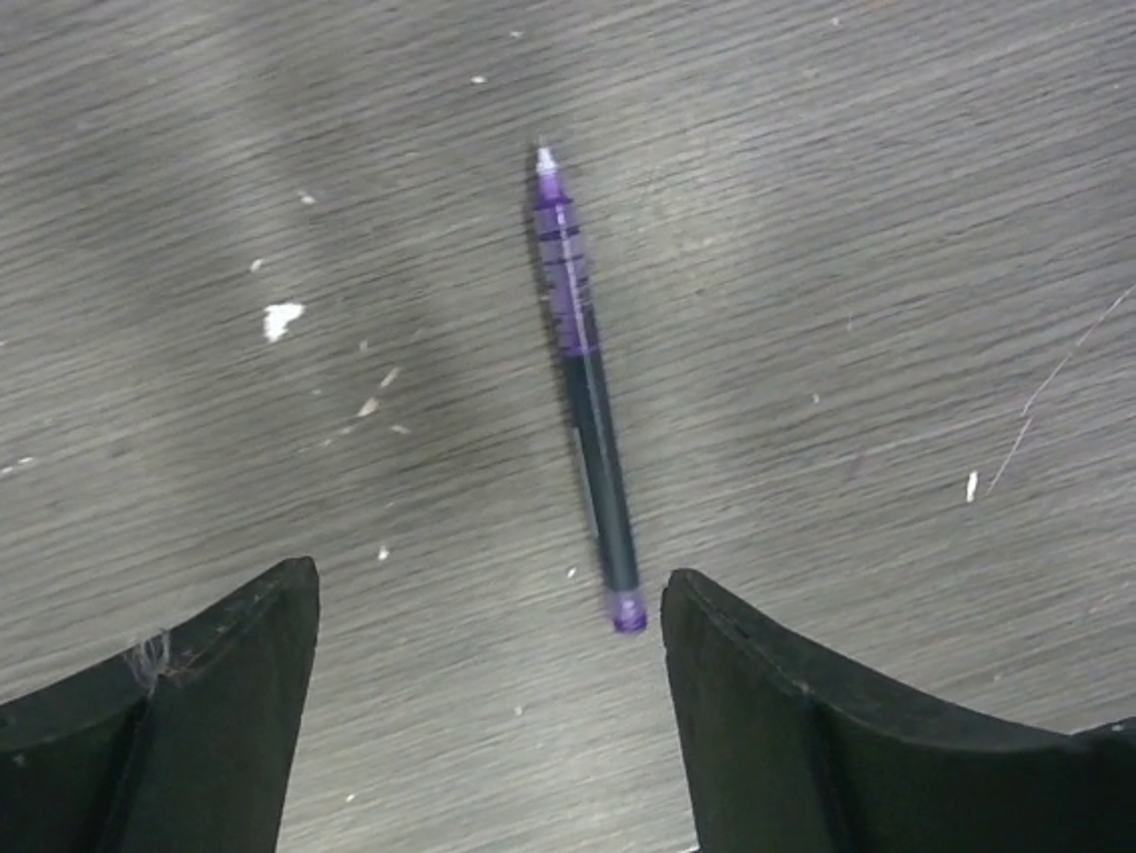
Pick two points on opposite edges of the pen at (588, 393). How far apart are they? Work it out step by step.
Actual span ≈ 12.1 cm
Endpoints: (542, 147), (633, 632)
Apparent span = √((633 - 542)² + (632 - 147)²) = 493 px
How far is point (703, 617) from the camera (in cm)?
12.7
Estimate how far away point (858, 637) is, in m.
0.224
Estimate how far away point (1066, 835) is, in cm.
4.8
